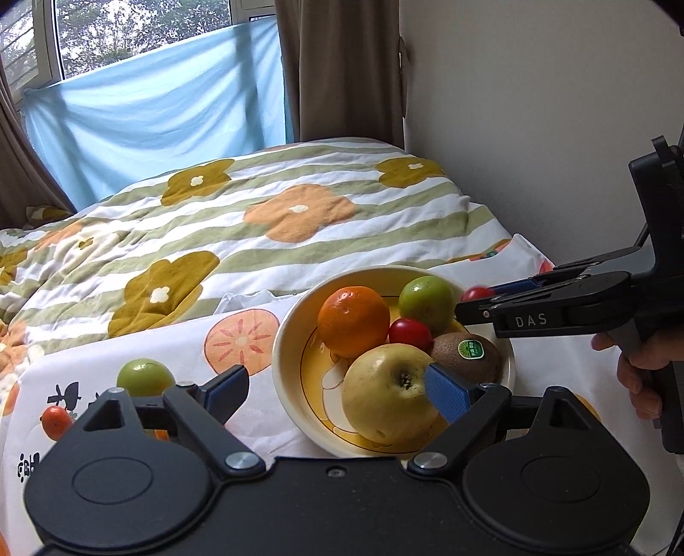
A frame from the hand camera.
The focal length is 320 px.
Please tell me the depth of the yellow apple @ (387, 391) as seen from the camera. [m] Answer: 0.190 metres
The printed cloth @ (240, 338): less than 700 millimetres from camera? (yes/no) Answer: yes
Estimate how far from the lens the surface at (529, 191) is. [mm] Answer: 777 millimetres
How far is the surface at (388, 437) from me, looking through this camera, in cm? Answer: 19.4 centimetres
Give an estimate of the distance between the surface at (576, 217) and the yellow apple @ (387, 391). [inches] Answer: 30.9 inches
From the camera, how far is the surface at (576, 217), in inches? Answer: 25.0 inches
